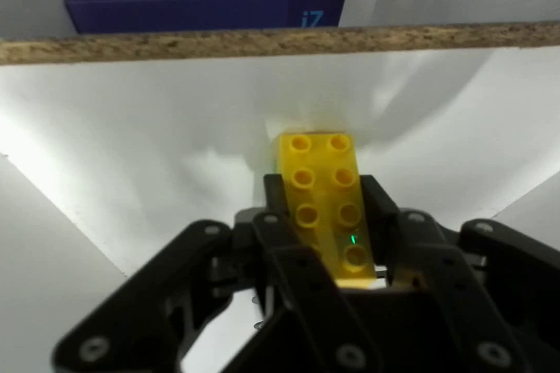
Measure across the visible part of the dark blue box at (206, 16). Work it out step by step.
Real size ≈ 17.5 cm
Opposite edges: (71, 16), (339, 16)
Size in the image = 339 − 71 = 268 px
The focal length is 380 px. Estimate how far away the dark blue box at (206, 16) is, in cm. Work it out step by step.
Depth = focal length × real size / size in the image = 380 × 17.5 / 268 = 24.8 cm
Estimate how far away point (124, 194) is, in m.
0.196
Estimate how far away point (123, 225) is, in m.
0.228
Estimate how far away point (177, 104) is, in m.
0.143
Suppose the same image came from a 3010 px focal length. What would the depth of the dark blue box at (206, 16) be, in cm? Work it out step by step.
Depth = focal length × real size / size in the image = 3010 × 17.5 / 268 = 196.5 cm
